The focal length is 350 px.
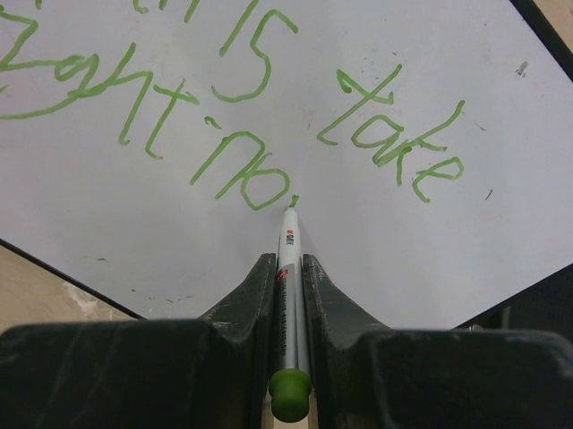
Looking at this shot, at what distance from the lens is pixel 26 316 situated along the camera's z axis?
0.270m

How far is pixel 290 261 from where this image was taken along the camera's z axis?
132mm

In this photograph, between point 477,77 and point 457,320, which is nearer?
point 477,77

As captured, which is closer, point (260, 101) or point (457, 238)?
point (260, 101)

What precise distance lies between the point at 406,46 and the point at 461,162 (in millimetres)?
65

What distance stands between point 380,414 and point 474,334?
1.2cm

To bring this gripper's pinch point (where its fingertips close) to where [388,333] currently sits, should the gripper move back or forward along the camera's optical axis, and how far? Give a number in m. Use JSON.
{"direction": "back", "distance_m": 0.115}

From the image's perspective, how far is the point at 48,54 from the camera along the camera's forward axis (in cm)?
16.3

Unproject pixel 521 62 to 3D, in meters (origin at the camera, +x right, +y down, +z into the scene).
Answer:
(0.099, -0.069, 0.152)

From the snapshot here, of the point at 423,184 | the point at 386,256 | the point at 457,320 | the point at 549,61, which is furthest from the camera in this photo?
the point at 457,320

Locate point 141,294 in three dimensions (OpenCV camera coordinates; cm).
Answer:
(-10.7, 5.2, 24.7)

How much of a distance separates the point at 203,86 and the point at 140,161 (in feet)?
0.187

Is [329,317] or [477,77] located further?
[477,77]

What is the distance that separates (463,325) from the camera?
0.245 meters

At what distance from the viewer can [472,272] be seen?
217mm

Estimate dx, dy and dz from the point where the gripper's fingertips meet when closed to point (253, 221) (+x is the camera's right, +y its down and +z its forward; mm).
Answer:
(-22, -17, 57)

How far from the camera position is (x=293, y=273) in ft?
0.407

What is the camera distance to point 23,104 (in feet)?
0.581

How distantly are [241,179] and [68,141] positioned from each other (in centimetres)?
9.4

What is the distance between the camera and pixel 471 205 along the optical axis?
191 mm

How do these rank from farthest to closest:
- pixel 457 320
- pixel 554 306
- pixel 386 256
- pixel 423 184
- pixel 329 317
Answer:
pixel 554 306 > pixel 457 320 > pixel 386 256 > pixel 423 184 > pixel 329 317

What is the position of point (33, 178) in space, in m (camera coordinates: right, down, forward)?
(-0.150, -0.024, 0.201)

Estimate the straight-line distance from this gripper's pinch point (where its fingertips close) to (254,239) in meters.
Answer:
0.069

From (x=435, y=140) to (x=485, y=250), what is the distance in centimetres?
8.0

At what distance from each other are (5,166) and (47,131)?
0.039m

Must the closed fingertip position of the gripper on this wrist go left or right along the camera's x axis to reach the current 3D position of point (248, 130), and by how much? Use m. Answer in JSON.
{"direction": "left", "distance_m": 0.021}

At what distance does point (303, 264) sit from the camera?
5.07 inches
